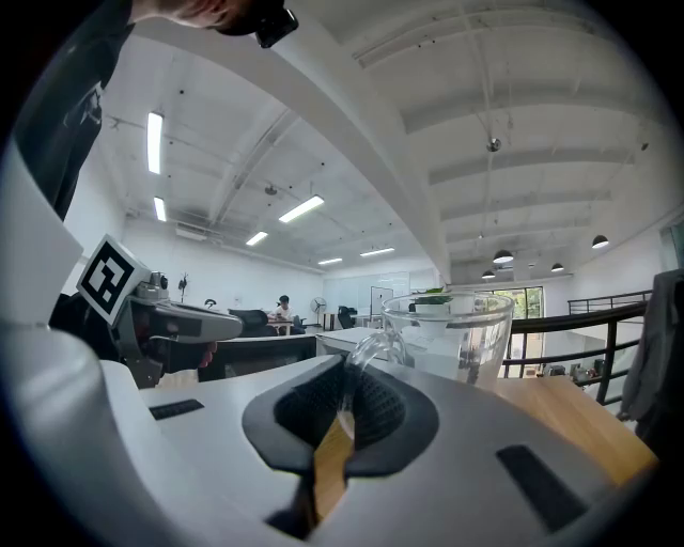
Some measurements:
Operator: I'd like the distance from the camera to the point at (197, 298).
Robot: roughly 4.29 m
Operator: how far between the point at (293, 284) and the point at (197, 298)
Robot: roughly 3.79 m
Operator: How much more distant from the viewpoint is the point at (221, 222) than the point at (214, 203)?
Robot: roughly 1.01 m
